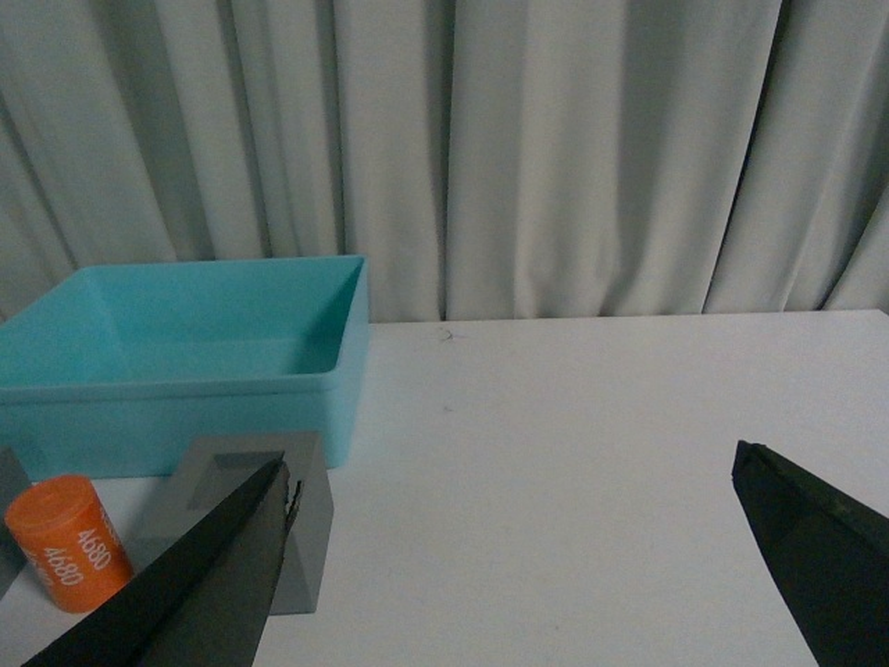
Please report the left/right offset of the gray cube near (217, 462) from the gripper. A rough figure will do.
Approximately 16 cm left.
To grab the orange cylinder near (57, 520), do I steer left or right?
That's left.
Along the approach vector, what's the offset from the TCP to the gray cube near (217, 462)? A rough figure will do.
21 cm from the fingertips.
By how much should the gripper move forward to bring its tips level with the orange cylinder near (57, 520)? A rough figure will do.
The orange cylinder near (57, 520): 15 cm.
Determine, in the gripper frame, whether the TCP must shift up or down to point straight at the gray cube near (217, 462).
It's down in the gripper's frame.
